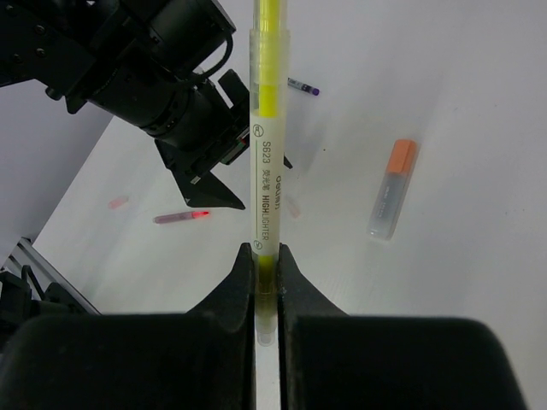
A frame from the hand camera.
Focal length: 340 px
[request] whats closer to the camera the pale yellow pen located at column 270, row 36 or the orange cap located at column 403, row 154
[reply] The pale yellow pen
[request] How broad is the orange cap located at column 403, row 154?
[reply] 2.5 centimetres
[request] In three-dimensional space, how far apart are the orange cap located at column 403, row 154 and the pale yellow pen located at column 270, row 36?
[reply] 32.3 centimetres
